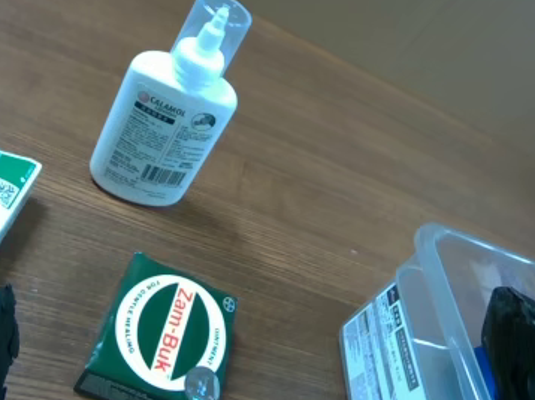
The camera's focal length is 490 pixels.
If the photo were rotated 90 degrees clockwise, which would be further left: the green packet seen at 168,324 or the small white bottle seen at 174,106?
The green packet.
Would you agree or disagree with calling it a mistake to say the green packet seen at 168,324 is left of the gripper from the camera's view?
Disagree.
With y measured upward from the image's bottom edge, which of the green packet seen at 168,324 or the small white bottle seen at 174,106 comes first when sorting by y ascending?
The green packet.
